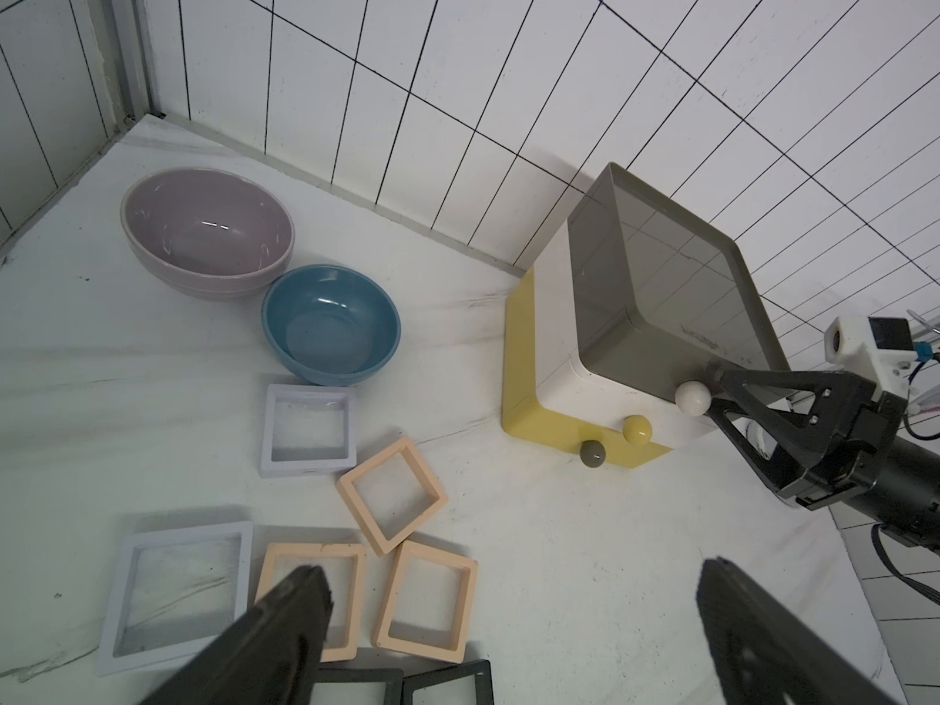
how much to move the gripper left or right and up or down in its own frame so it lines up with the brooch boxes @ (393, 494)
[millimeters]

left: 95; down: 177

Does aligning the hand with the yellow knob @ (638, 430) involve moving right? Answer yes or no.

yes

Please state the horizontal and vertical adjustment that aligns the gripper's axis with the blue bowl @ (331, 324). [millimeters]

left: 169; down: 66

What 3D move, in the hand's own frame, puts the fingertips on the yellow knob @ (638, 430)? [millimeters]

right: 134; down: 146; forward: 247

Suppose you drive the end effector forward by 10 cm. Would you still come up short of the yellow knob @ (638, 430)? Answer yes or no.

yes

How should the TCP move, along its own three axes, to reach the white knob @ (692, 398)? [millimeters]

right: 159; down: 91; forward: 214

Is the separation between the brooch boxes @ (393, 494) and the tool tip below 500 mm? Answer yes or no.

yes

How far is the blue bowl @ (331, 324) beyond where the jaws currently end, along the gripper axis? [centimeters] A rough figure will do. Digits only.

30

